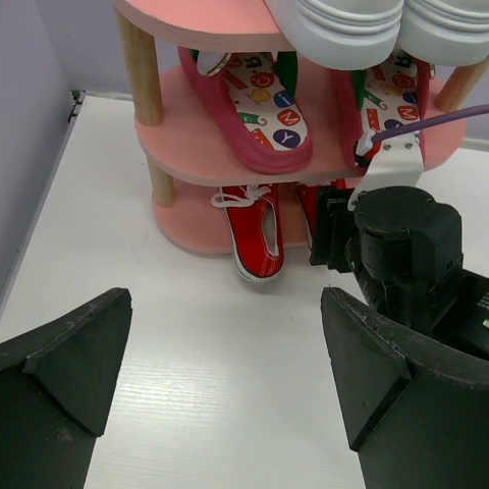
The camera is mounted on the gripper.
### how far from the sneaker at (452, 33) are the gripper tips right now
I need it in inches. No need to be exact.
approx. 9 inches

### Report the distance the red shoe at (251, 206) lies ahead of the fingertips along the gripper's heading. I need it in inches. No need to be exact.
approx. 12 inches

